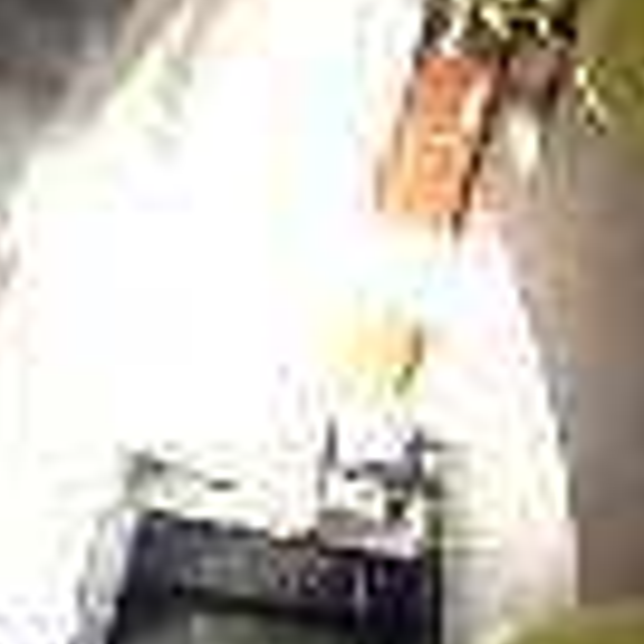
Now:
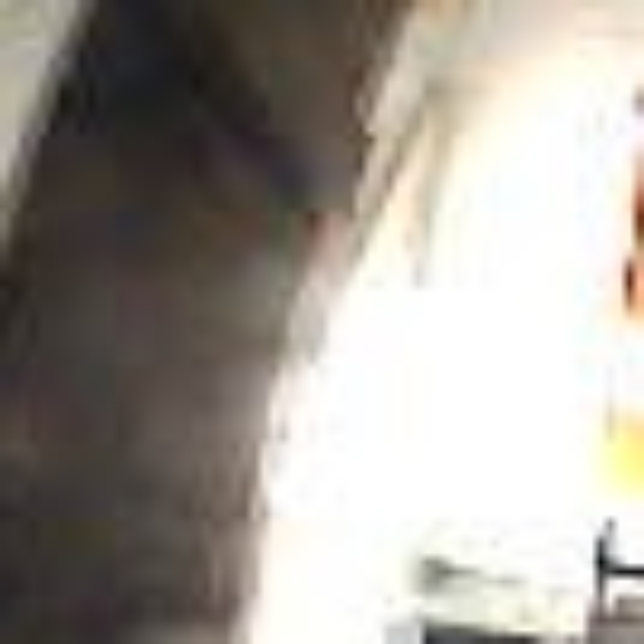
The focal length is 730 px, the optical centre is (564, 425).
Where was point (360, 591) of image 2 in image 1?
[69, 474]
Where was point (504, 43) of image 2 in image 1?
out of view
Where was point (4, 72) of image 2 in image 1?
out of view
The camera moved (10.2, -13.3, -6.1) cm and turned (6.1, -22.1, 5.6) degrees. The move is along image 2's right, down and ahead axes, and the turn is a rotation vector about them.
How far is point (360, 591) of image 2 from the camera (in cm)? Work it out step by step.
Match in image 1: (69, 474)
Lens distortion: too large to triangulate
Depth ≈ 458.2 cm
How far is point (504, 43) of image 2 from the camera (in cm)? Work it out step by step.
Match in image 1: out of view, so can't triangulate
Depth ≈ 537.8 cm
